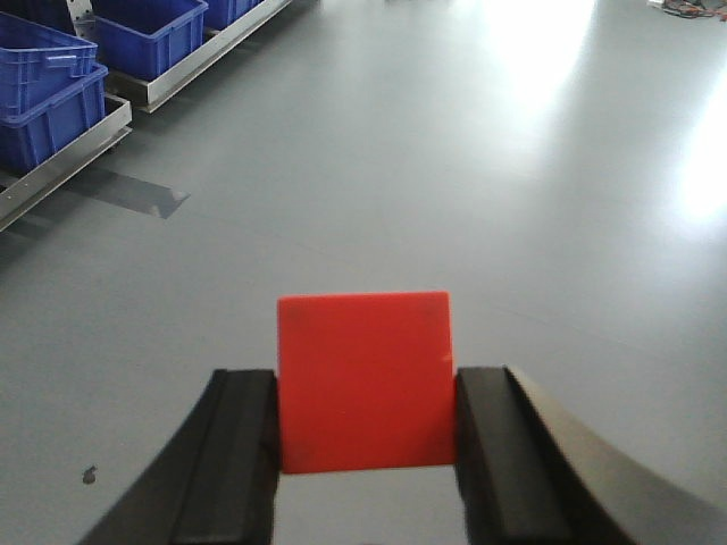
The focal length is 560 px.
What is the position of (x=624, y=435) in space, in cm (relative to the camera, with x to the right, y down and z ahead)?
(55.3, 38.4, 119.6)

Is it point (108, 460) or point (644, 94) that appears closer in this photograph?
point (108, 460)

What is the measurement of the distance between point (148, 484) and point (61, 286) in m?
1.550

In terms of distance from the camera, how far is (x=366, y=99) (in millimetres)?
2266

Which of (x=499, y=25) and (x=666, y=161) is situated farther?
(x=499, y=25)

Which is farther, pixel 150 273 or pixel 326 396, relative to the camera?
pixel 150 273

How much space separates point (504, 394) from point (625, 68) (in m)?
2.850

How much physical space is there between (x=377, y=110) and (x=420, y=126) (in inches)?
7.67

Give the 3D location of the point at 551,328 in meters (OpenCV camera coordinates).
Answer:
(0.471, 0.187, 1.403)

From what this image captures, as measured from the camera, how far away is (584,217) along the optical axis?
174.4 cm

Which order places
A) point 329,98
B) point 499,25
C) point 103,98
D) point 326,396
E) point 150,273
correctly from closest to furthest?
1. point 326,396
2. point 150,273
3. point 103,98
4. point 329,98
5. point 499,25

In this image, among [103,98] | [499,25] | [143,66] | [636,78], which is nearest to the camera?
[103,98]

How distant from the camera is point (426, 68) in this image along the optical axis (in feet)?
8.200

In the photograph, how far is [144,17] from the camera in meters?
2.025

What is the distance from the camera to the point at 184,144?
6.445 ft

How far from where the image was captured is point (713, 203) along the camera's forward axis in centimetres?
181.8

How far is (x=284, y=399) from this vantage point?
119mm

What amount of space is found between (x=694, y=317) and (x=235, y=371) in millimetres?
1598

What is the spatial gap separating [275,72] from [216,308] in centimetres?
135.9

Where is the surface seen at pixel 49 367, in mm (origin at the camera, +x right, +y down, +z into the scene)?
(-703, 255, 1273)

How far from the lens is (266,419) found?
0.110 m

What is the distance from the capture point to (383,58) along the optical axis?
2.552 m

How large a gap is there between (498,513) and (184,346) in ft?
4.343
